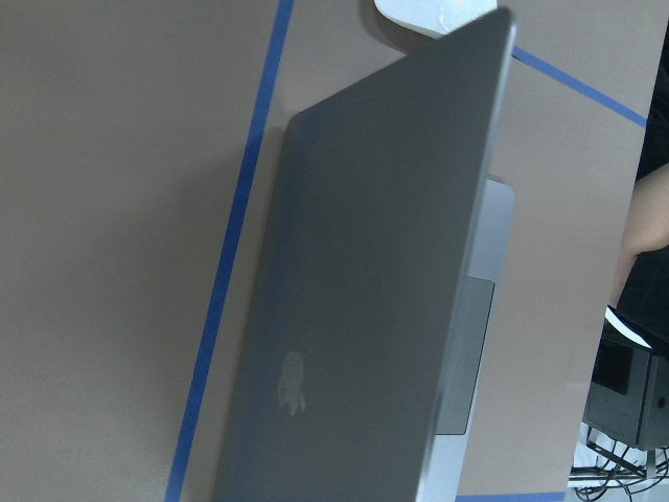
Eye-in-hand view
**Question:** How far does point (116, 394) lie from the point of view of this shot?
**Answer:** Maybe 0.304 metres.

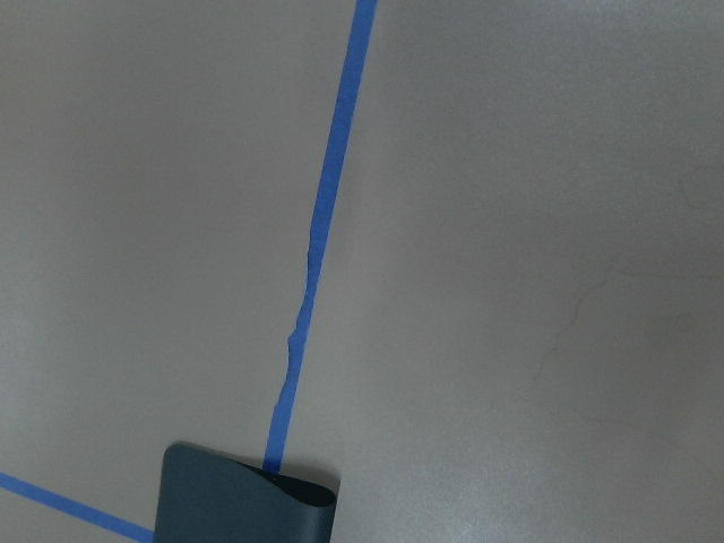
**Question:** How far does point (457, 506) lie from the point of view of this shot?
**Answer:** Maybe 0.266 metres.

